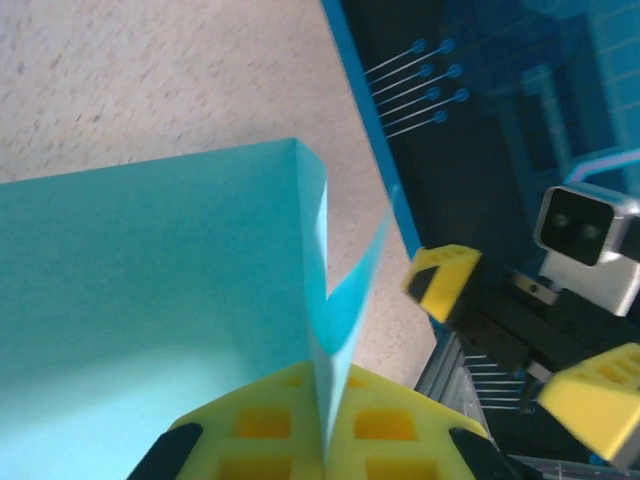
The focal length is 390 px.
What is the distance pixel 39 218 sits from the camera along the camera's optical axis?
8.81 inches

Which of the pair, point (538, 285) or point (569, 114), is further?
point (569, 114)

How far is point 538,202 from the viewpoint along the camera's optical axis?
1.914 feet

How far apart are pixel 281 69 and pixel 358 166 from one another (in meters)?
0.170

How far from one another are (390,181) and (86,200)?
496 mm

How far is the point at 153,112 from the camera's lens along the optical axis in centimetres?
30.2

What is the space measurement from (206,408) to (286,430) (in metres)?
0.014

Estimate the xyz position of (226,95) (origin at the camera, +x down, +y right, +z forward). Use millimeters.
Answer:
(-137, -89, 370)

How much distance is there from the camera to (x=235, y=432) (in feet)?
0.210

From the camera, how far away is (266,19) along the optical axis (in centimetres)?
44.6

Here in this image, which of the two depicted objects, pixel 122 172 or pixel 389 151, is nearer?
pixel 122 172

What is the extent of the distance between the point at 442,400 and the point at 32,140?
617 mm

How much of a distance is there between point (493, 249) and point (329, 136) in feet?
1.120

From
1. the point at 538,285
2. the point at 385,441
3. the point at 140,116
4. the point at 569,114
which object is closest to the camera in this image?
the point at 385,441

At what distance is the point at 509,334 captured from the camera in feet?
0.857

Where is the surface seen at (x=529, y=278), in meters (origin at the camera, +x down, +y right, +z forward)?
(0.027, 0.145, 0.267)

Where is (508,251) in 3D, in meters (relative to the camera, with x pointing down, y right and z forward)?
(0.020, 0.307, 0.630)

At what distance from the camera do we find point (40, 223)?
22.3cm

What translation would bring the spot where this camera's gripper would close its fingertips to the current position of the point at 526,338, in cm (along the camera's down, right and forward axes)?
(3.1, 13.5, 16.1)

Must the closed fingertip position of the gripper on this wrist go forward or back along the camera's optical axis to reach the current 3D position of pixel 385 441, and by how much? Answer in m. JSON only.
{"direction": "back", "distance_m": 0.034}

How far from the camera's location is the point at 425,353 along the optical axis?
0.602 m

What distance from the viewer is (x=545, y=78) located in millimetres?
529

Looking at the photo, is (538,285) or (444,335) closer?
(538,285)

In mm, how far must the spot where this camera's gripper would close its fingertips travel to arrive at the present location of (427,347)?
564

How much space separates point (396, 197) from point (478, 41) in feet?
0.852

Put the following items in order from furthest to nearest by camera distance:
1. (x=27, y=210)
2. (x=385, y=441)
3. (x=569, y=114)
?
(x=569, y=114)
(x=27, y=210)
(x=385, y=441)

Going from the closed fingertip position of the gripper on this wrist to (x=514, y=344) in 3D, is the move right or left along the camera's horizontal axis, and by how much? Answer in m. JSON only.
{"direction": "right", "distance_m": 0.128}
